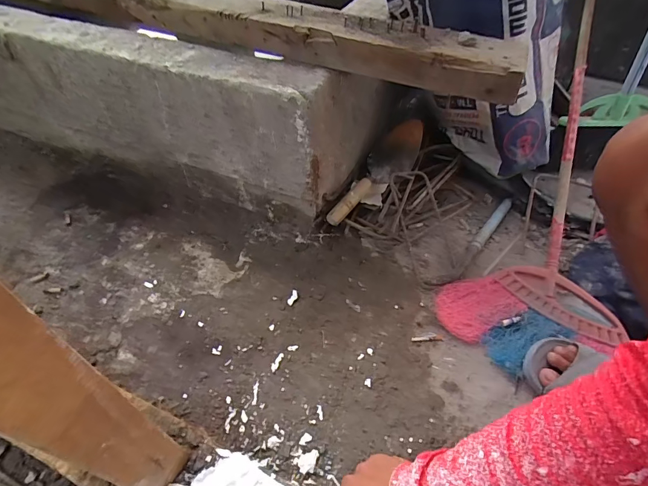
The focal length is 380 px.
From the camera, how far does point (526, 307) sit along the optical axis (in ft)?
2.05

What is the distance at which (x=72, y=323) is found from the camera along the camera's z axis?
68.0 cm

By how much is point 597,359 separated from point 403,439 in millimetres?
307

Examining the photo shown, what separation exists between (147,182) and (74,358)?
725 mm

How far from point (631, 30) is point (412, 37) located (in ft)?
2.12

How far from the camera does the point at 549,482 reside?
29.6cm

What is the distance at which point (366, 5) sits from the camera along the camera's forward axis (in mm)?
759

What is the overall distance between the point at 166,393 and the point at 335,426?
0.26 meters

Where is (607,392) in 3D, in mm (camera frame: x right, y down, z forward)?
(217, 114, 282)

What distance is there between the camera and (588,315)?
1.984ft

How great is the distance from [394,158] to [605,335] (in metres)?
0.49

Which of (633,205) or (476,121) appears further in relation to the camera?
(476,121)

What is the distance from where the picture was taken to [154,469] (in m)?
0.40

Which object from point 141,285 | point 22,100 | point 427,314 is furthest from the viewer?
point 22,100

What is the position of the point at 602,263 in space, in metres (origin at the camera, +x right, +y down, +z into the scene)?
(0.486, 0.035, 0.643)

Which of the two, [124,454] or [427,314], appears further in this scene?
[427,314]

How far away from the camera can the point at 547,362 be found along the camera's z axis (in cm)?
55.1

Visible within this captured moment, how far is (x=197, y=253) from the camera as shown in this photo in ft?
2.51

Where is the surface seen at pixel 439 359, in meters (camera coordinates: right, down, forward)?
(0.184, 0.186, 0.599)

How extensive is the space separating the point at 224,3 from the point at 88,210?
51.0 cm

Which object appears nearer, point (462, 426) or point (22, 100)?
point (462, 426)

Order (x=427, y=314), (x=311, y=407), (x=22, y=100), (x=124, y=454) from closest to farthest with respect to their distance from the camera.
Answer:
(x=124, y=454) < (x=311, y=407) < (x=427, y=314) < (x=22, y=100)

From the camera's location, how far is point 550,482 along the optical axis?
0.30 m
